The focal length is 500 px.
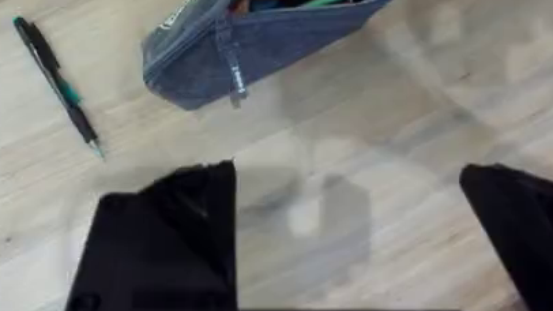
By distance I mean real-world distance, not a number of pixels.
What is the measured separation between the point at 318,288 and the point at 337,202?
7.8 cm

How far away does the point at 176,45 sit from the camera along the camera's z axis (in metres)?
0.36

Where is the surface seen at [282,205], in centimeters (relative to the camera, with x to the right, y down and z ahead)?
(0.5, 4.5, 45.2)

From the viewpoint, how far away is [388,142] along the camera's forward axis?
1.559 feet

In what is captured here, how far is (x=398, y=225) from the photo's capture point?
18.50 inches

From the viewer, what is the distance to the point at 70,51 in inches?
16.87

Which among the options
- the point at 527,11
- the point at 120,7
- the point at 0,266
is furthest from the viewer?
the point at 527,11

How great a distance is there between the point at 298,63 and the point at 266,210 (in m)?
0.14

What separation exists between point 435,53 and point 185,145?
256 mm

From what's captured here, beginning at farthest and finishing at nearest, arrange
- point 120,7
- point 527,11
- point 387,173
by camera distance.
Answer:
point 527,11 > point 387,173 > point 120,7

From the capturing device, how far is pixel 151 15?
0.44m

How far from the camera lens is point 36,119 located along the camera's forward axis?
41.9 centimetres

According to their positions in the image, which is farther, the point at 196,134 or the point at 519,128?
the point at 519,128

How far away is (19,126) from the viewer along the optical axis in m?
0.42

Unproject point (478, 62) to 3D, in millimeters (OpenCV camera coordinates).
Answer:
(196, -91, 498)

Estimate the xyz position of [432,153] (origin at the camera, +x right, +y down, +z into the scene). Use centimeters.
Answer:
(14.6, -0.2, 48.2)

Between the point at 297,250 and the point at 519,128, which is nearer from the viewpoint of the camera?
the point at 297,250

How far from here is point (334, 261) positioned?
1.498 feet

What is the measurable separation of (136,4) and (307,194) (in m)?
0.23

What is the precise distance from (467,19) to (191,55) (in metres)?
0.29

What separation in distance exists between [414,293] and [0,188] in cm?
37.8

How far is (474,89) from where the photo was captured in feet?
1.62

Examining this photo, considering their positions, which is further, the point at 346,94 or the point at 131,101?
the point at 346,94
